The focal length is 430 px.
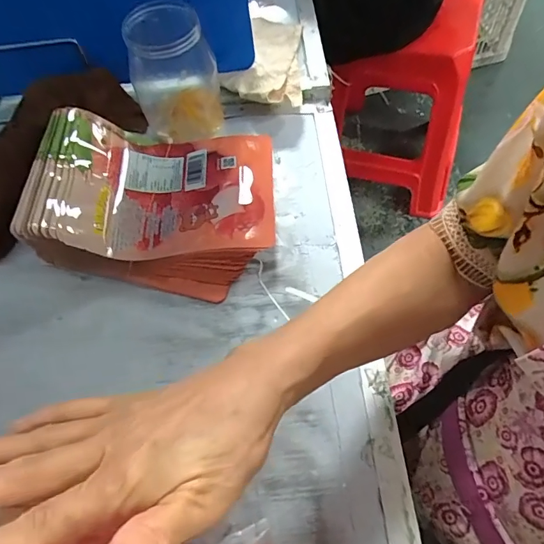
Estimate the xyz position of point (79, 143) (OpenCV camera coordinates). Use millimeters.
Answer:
(-193, -128, 434)

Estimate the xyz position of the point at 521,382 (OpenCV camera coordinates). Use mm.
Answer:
(182, 80, 311)

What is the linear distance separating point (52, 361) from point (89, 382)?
4.4 cm

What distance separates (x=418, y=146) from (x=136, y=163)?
42.69 inches

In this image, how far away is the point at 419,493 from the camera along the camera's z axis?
1.277 ft

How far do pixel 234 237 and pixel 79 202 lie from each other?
157mm

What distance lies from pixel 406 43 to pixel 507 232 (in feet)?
2.51

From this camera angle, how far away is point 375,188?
1.28 meters

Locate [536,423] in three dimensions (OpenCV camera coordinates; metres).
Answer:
(0.179, 0.103, 0.290)

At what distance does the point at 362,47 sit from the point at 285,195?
53.9cm

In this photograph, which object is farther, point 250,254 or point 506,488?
point 250,254

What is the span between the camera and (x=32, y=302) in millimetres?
459

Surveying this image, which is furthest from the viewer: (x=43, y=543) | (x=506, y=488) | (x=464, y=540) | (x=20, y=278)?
(x=20, y=278)

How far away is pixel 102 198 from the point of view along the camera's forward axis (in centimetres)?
44.5

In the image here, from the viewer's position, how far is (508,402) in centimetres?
32.6

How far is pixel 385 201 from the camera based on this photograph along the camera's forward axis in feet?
4.17

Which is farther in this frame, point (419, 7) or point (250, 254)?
point (419, 7)

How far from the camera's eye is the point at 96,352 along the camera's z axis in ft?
1.40

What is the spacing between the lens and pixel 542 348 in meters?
0.25

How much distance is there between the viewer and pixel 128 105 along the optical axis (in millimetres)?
566

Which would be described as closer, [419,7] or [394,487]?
[394,487]

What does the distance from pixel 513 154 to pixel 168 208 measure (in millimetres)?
333

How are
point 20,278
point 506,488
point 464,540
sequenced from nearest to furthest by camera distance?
point 506,488 < point 464,540 < point 20,278
